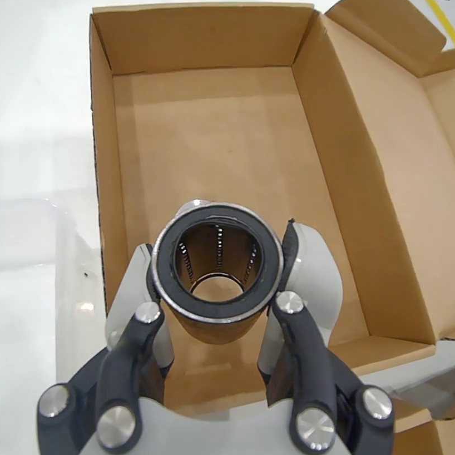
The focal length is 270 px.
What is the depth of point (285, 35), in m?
0.26
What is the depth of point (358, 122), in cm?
21.4
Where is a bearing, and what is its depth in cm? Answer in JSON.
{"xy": [215, 313], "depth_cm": 9.6}
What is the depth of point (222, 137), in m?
0.27
